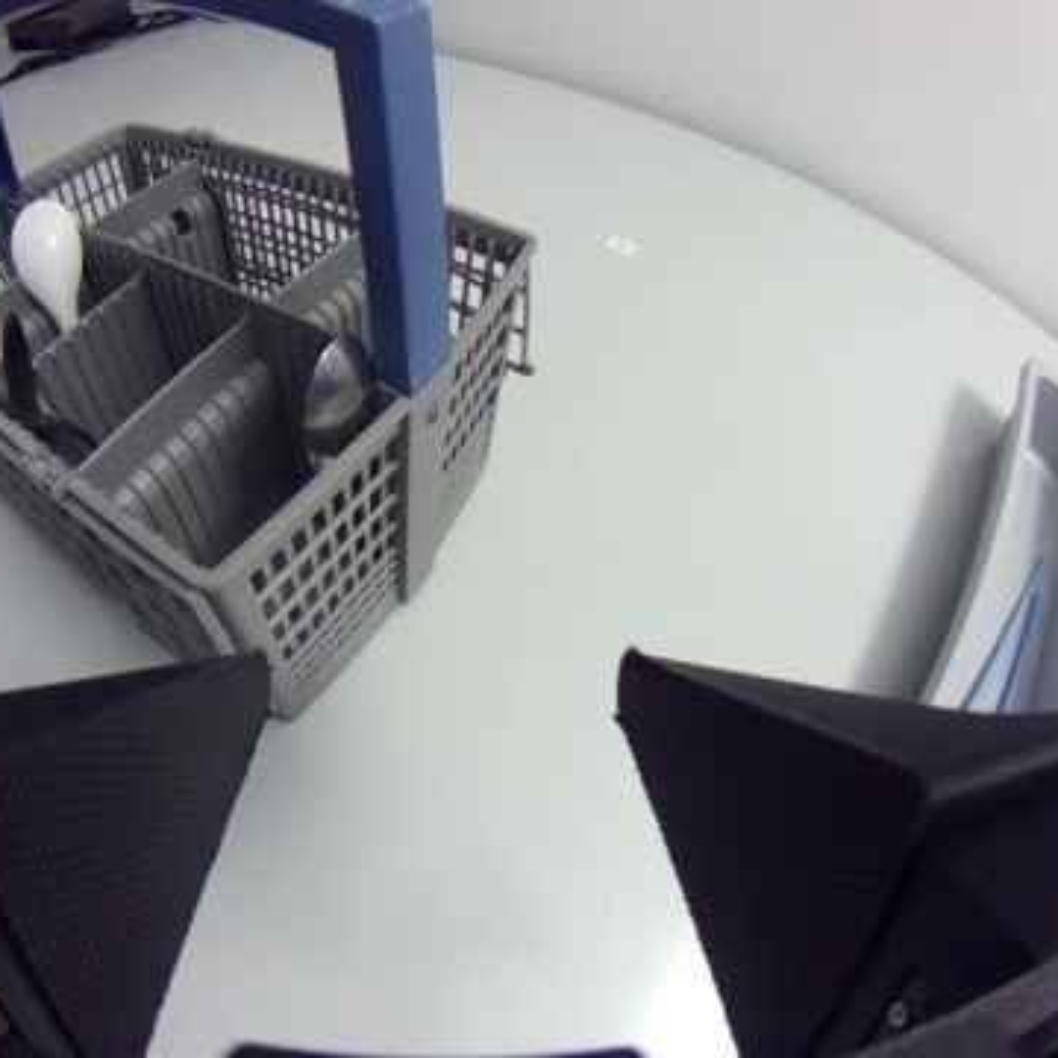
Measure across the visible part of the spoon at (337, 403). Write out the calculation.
Real span ≈ 2.7 cm
Endpoints: (337, 336), (337, 451)
Span in pixels = 451 - 336 = 115 px
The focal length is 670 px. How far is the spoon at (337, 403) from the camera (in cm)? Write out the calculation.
Distance = focal length * real span / span in pixels = 670 * 2.7 / 115 = 15.7 cm
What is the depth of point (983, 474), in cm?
32.0
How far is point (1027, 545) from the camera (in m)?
0.29
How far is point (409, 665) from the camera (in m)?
0.24
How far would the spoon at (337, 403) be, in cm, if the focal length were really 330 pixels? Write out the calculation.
Distance = focal length * real span / span in pixels = 330 * 2.7 / 115 = 7.7 cm
